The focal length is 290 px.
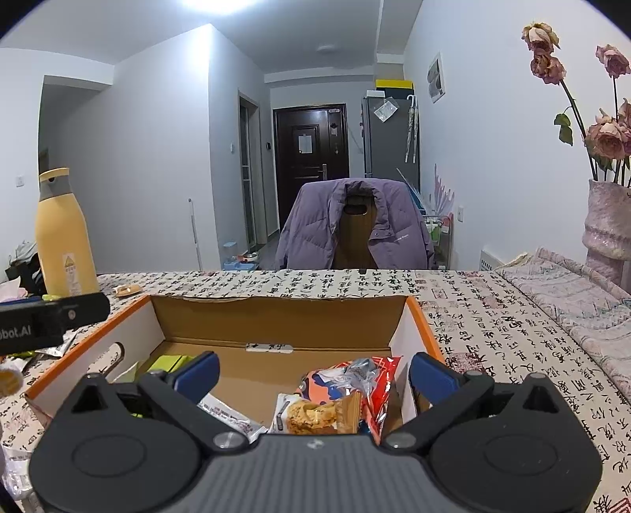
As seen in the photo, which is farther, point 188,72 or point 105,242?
point 105,242

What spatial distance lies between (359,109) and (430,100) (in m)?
2.302

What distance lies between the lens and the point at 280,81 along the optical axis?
3.716 meters

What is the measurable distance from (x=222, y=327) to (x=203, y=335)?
3.3 cm

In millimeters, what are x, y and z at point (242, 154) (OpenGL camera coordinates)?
(-905, 1605, -3289)

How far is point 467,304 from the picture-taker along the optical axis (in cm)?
42.4

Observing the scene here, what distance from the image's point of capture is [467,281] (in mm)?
517

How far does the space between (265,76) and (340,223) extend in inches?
155.77

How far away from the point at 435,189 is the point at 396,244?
1390 mm

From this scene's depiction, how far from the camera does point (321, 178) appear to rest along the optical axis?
14.344 feet

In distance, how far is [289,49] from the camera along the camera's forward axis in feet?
9.233

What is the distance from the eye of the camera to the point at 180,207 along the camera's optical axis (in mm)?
2568

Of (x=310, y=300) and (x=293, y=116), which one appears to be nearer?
(x=310, y=300)

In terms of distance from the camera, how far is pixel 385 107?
2442 mm

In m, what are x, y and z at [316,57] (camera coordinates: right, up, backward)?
(0.008, 3.103, -3.126)

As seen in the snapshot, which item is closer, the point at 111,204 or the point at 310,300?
the point at 310,300

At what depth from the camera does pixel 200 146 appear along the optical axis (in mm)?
2343
